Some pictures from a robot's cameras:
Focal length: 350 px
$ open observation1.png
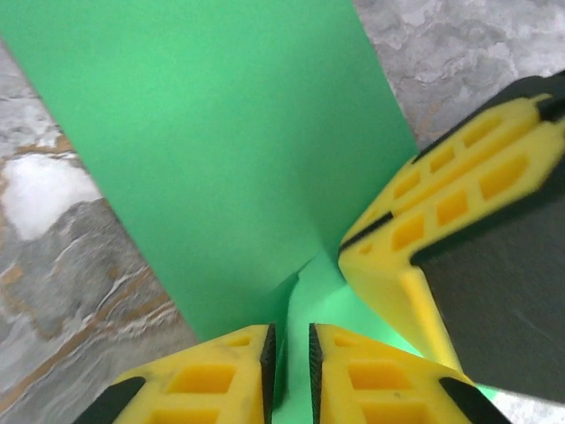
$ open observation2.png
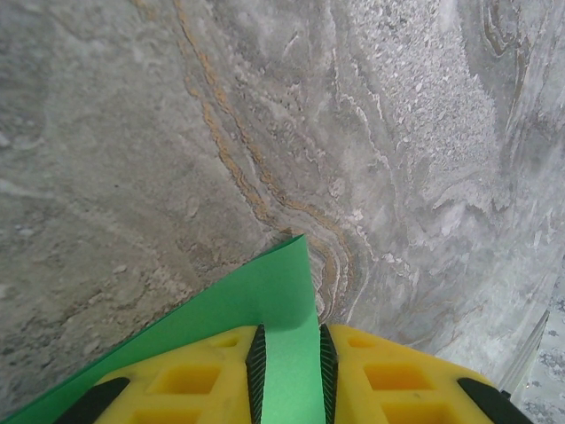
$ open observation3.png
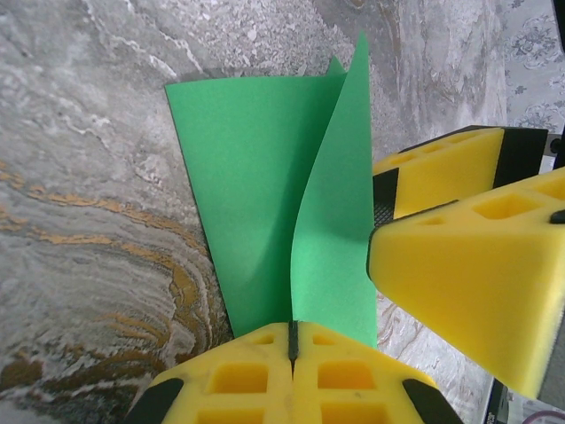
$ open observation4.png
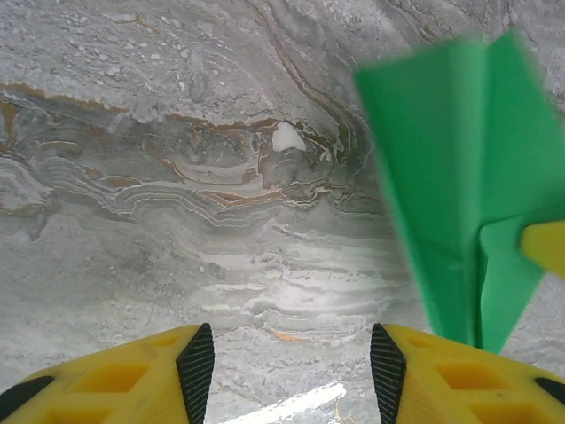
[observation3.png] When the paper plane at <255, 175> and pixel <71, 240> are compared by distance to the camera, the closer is pixel <71, 240>.
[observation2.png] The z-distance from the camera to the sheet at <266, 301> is 0.091 m.
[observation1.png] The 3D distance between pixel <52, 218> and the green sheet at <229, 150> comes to 0.047 m.
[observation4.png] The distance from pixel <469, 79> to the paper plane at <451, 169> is 0.045 m.
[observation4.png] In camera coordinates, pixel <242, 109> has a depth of 0.197 m.
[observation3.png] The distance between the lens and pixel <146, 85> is 0.071 m.
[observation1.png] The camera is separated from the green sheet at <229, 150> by 0.098 m.
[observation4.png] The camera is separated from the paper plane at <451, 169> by 0.178 m.
